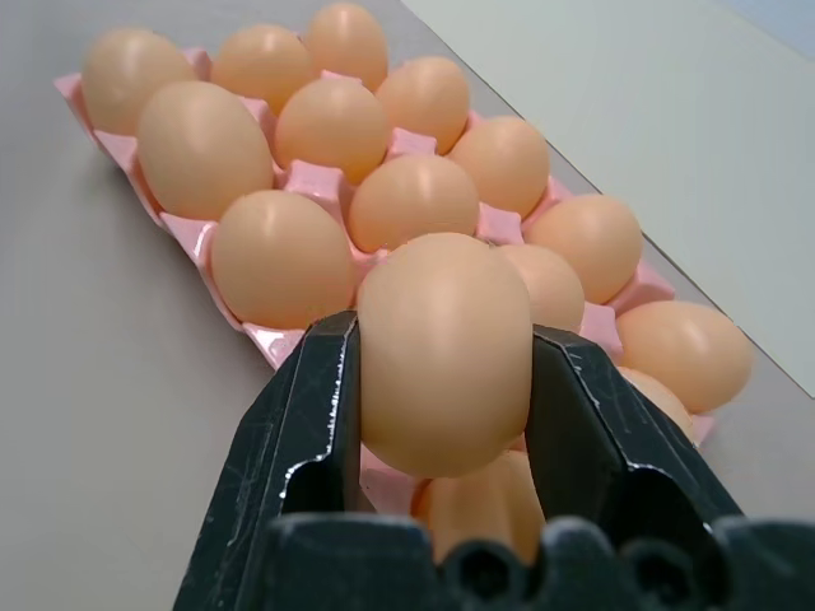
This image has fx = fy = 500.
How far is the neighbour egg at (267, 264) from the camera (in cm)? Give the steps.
True size ~ 4.1 cm
Opposite edges: (214, 282), (346, 238)
Size in pixels = sqrt((346 - 214)**2 + (282 - 238)**2) = 139 px
Depth = focal length * true size / size in pixels = 500 * 4.1 / 139 = 14.7 cm
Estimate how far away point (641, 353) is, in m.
0.165
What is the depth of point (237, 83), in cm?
19.9
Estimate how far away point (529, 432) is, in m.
0.088
